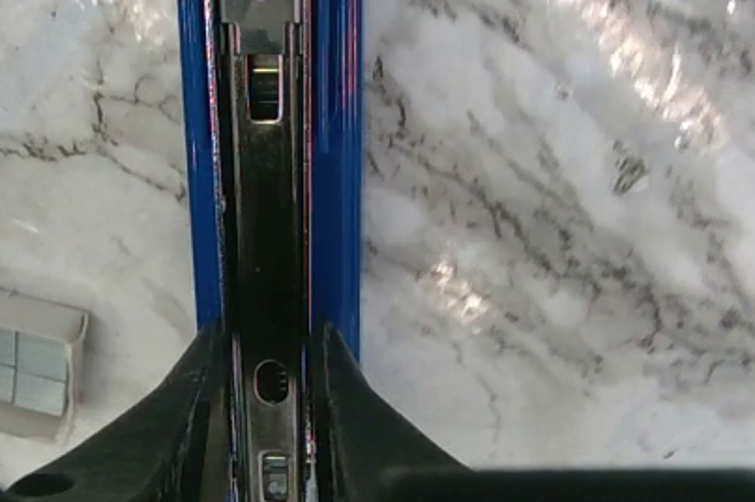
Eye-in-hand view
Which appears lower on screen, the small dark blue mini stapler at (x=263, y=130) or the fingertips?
The fingertips.
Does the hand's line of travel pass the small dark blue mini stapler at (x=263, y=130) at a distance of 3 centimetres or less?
No.
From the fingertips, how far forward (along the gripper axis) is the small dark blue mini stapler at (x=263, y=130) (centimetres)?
1.0
